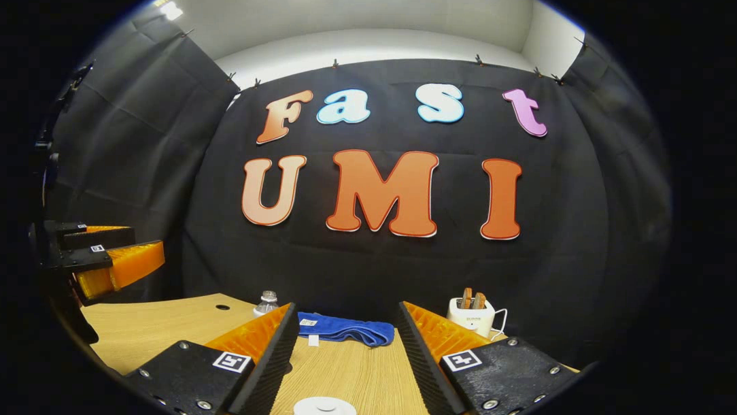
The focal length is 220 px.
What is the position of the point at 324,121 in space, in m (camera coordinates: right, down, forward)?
(-0.175, -0.408, 0.821)

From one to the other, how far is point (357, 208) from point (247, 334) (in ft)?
2.047

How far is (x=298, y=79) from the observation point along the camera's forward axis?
0.991 m

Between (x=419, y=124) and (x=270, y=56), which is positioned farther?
(x=270, y=56)

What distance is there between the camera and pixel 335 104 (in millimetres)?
845

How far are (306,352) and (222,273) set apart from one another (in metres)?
0.567

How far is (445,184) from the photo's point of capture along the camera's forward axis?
0.648 metres

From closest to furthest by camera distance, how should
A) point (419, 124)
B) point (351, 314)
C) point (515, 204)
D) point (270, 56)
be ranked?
point (515, 204) → point (351, 314) → point (419, 124) → point (270, 56)

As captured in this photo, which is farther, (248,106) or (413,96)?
(248,106)

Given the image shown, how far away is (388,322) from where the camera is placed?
24.70 inches

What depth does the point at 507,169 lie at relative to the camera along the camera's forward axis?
1.963ft

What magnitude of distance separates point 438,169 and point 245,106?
1181 millimetres

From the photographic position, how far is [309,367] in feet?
1.139

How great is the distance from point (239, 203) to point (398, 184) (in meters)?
0.648

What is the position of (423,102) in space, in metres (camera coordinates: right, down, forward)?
(0.235, -0.479, 0.758)

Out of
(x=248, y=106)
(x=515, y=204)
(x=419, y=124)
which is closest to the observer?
(x=515, y=204)

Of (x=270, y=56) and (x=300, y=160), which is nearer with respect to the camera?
(x=300, y=160)

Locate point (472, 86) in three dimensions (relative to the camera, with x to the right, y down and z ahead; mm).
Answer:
(481, -605, 735)

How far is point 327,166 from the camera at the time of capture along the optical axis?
752mm

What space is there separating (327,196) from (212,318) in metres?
0.637

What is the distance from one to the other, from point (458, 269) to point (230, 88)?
1919mm

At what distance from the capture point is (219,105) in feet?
3.501

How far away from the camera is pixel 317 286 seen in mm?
668
